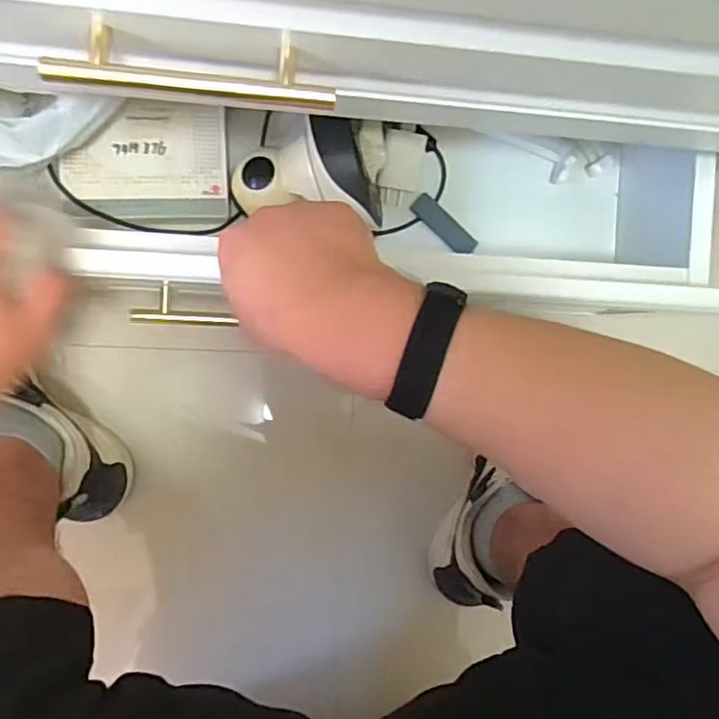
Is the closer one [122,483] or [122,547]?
[122,483]

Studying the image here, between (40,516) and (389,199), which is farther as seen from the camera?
(389,199)

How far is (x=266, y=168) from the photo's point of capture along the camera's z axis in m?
0.52

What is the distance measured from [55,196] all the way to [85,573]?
0.68 m

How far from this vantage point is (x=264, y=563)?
0.98 meters

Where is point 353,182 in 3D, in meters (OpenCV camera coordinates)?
(-0.005, -0.145, 0.502)

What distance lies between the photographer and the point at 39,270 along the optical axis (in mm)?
385

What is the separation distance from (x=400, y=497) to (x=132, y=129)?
607mm

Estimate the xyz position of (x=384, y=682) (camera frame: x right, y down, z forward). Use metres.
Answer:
(0.034, 0.448, 0.868)

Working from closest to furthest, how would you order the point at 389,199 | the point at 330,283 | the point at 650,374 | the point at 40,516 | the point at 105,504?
the point at 650,374 < the point at 330,283 < the point at 40,516 < the point at 389,199 < the point at 105,504

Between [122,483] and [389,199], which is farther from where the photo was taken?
[122,483]

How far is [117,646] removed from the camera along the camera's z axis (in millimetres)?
960

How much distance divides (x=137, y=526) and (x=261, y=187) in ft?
2.29

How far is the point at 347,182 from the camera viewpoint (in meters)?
0.50

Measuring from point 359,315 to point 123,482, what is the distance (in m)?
0.46

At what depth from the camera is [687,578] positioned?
0.29m

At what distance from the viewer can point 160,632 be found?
97.3 centimetres

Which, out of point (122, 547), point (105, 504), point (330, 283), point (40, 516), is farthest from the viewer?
point (122, 547)

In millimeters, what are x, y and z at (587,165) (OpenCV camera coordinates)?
(235, -201, 631)

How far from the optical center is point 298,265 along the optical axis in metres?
0.34

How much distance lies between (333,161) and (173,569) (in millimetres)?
761

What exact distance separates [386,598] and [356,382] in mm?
666

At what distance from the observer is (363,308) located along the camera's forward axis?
1.043ft
